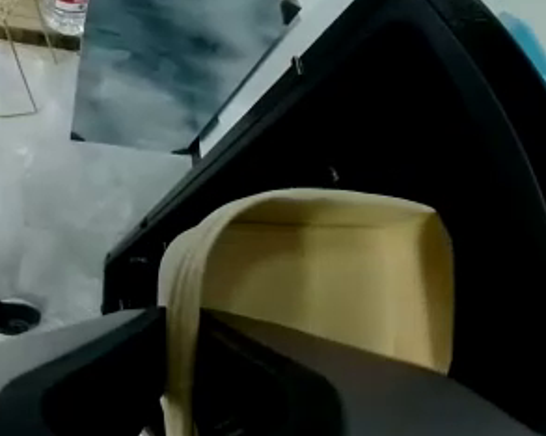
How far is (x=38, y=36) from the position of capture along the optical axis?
0.819 meters

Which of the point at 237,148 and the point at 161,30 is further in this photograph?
the point at 161,30

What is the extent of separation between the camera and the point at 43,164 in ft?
2.616

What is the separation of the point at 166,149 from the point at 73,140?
1.320 feet

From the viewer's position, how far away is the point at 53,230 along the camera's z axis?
77.7cm

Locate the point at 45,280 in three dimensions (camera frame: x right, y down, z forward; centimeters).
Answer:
(-71.6, 23.6, 72.6)

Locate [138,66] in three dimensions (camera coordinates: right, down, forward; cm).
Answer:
(-35.8, -42.9, 65.8)

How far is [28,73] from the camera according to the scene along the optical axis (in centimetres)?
81.1

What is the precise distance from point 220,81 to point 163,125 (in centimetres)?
30.6

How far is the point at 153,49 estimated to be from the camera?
2.027 feet

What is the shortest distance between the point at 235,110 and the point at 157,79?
311 mm

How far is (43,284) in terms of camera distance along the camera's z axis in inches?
28.26

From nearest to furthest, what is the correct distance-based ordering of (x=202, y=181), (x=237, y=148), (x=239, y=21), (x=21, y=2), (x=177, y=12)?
(x=237, y=148) < (x=202, y=181) < (x=177, y=12) < (x=239, y=21) < (x=21, y=2)

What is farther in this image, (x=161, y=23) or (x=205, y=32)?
(x=205, y=32)

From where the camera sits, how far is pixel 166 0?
49.6 cm

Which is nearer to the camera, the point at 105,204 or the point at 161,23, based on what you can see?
the point at 161,23

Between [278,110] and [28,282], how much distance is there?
95.6 centimetres

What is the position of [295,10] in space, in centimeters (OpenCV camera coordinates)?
(8.9, -52.0, 63.0)

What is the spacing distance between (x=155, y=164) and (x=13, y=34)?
945 millimetres

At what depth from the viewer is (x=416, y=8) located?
12.9 cm

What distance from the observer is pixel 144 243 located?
1.767 feet

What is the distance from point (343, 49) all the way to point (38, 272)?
101.2cm

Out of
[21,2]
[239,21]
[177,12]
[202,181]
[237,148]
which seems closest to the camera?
[237,148]
